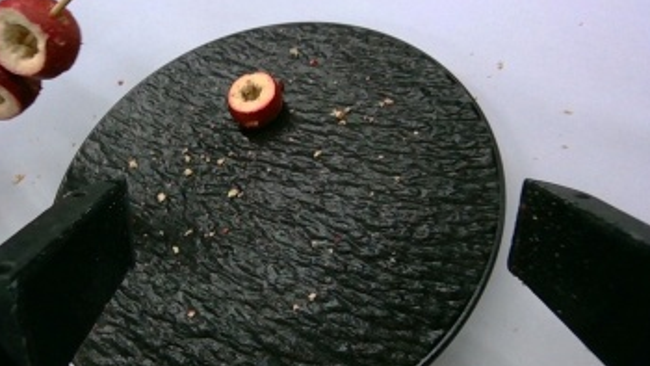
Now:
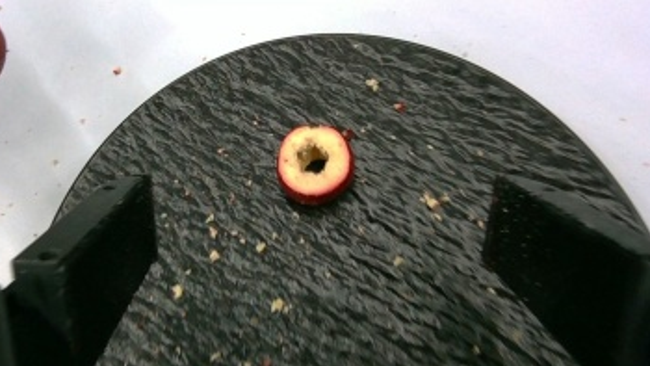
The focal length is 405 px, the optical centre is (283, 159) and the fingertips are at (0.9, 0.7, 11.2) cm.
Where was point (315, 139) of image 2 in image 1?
[253, 80]
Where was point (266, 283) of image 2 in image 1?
[225, 184]
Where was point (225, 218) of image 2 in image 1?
[196, 147]
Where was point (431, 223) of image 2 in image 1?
[339, 128]
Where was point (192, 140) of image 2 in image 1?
[172, 105]
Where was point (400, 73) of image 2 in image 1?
[312, 42]
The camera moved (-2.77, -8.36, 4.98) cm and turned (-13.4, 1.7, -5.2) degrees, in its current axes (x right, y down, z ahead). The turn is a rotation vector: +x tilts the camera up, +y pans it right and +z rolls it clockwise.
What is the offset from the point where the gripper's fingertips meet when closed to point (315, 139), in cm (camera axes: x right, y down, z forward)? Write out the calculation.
In image 1: (253, 80)
Lens distortion: small
Without the rotation = (253, 80) rotated by (13.4, -1.7, 5.2) degrees = (250, -29)
Disparity in y = -29 - 139 = -168 px
Pixels from centre = -29 - 159 = -188 px
Depth = (focal length · move down - pixels from centre · move ahead) / disparity = (405 · (-8.36) - (-188) · 4.98) / (-168) = (-3385.8 - (-936.24)) / (-168) = -2449.56 / (-168) = 14.6 cm
Right of the camera = (x - centre x) · depth / focal length = (315 - 283) · 14.6 / 405 = 1.2 cm
Down from the camera = (y - centre y) · depth / focal length = (139 - 159) · 14.6 / 405 = -0.7 cm
From the fingertips = (right, down, depth) - fingertips = (1.2, -0.7, 14.6) - (0.9, 0.7, 11.2) = (0.3, -1.4, 3.4) cm
Between the fingers? no
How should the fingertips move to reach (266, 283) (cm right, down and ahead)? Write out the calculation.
In image 1: (225, 184)
Lens distortion: small
Without the rotation = (225, 184) rotated by (13.4, -1.7, 5.2) degrees = (214, 82)
Disparity in y = 82 - 283 = -201 px
Pixels from centre = 82 - 159 = -77 px
Depth = (focal length · move down - pixels from centre · move ahead) / disparity = (405 · (-8.36) - (-77) · 4.98) / (-201) = (-3385.8 - (-383.46)) / (-201) = -3002.34 / (-201) = 14.9 cm
Right of the camera = (x - centre x) · depth / focal length = (266 - 283) · 14.9 / 405 = -0.6 cm
Down from the camera = (y - centre y) · depth / focal length = (283 - 159) · 14.9 / 405 = 4.6 cm
From the fingertips = (right, down, depth) - fingertips = (-0.6, 4.6, 14.9) - (0.9, 0.7, 11.2) = (-1.5, 3.9, 3.7) cm
Between the fingers? no
